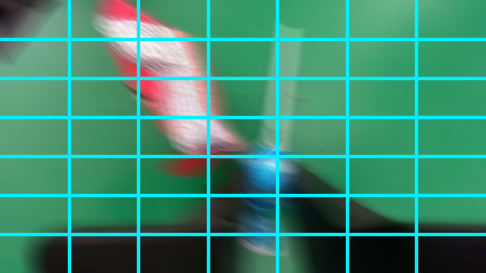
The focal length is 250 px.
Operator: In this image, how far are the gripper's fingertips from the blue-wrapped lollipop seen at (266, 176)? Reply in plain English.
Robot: The distance from the fingertips to the blue-wrapped lollipop seen at (266, 176) is 1.5 cm.
